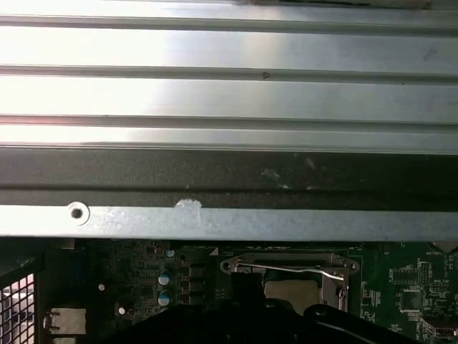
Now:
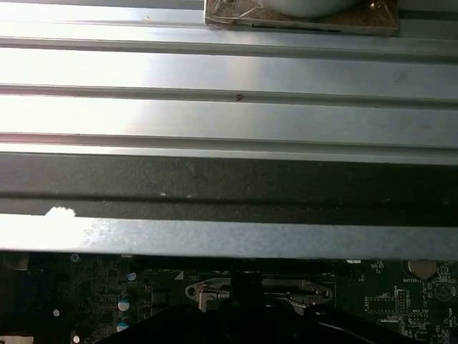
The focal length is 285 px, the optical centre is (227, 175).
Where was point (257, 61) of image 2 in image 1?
[283, 38]
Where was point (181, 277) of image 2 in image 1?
[216, 253]
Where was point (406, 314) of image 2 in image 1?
[427, 284]
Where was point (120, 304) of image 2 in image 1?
[160, 278]
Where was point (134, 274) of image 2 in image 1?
[172, 251]
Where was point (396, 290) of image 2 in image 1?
[419, 262]
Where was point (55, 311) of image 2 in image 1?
[100, 285]
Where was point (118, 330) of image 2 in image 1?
[159, 302]
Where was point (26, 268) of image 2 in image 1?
[72, 247]
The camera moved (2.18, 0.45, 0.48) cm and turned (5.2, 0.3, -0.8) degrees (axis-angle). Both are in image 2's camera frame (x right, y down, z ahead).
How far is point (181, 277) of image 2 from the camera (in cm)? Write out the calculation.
Match in image 1: (216, 253)
Lens distortion: small
Without the rotation = (216, 253) rotated by (-5.2, -0.3, 0.8) degrees = (213, 281)
Parallax in x = 213 - 181 = 32 px
Pixels from centre = 213 - 227 = -14 px
Depth = (focal length * move right - pixels from centre * move ahead) / parallax = (285 * 2.18 - (-14) * 0.48) / 32 = (621.3 - (-6.72)) / 32 = 628.02 / 32 = 19.6 cm
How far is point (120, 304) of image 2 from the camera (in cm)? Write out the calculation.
Match in image 1: (160, 278)
Lens distortion: small
Without the rotation = (160, 278) rotated by (-5.2, -0.3, 0.8) degrees = (154, 307)
Parallax in x = 154 - 120 = 34 px
Pixels from centre = 154 - 227 = -73 px
Depth = (focal length * move right - pixels from centre * move ahead) / parallax = (285 * 2.18 - (-73) * 0.48) / 34 = (621.3 - (-35.04)) / 34 = 656.34 / 34 = 19.3 cm
